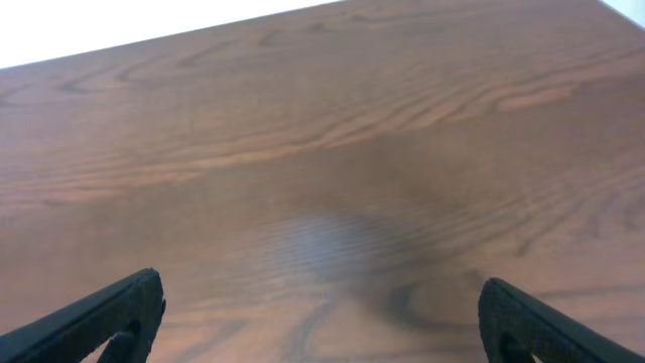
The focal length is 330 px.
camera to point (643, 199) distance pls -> That's 31.8 cm.
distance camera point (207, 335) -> Looks like 28.7 cm.
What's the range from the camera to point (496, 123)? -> 39.3 cm.
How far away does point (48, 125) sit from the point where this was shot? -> I'd say 47.6 cm.
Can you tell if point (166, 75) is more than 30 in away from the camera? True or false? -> false
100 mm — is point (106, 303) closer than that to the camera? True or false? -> true
